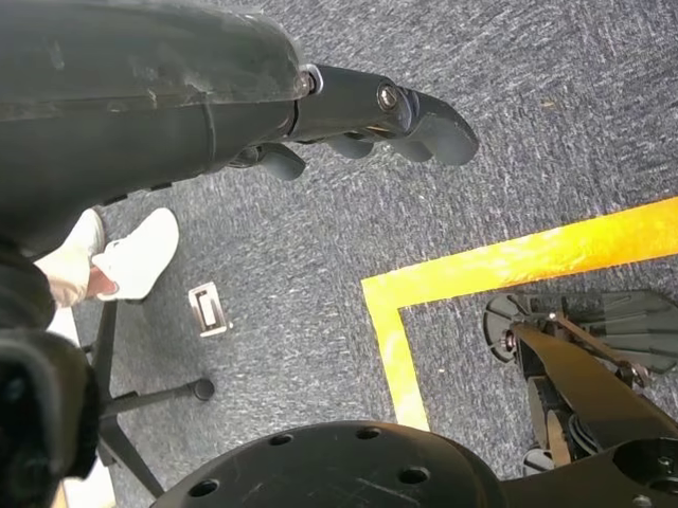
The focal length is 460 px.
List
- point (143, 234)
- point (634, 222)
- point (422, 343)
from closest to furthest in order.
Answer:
1. point (634, 222)
2. point (422, 343)
3. point (143, 234)

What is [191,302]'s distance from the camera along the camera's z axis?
0.875 metres

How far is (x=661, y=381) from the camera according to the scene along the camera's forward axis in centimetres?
43.2

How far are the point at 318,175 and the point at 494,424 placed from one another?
15.66 inches

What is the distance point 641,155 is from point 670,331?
0.170m

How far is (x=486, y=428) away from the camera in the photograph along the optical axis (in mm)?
561

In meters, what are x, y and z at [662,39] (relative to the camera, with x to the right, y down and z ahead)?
(0.284, -0.189, 0.383)

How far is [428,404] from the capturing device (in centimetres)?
60.8

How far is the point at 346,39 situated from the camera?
1.847 ft

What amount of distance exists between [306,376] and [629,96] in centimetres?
57.2

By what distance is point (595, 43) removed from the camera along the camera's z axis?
1.352 feet

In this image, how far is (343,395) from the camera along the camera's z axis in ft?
2.288

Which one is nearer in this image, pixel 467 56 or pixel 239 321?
pixel 467 56

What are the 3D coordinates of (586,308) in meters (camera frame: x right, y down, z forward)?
(0.257, 0.057, 0.458)

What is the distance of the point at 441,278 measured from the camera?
0.556m

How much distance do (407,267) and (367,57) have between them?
262 millimetres

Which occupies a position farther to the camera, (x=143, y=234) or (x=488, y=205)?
(x=143, y=234)

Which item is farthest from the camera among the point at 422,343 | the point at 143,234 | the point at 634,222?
the point at 143,234

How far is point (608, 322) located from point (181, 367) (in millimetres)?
795

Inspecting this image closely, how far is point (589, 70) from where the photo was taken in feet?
1.378

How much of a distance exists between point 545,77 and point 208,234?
57.7 cm

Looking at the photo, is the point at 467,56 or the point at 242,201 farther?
the point at 242,201

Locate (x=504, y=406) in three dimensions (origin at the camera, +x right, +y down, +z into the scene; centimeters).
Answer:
(20.1, 18.6, 54.0)
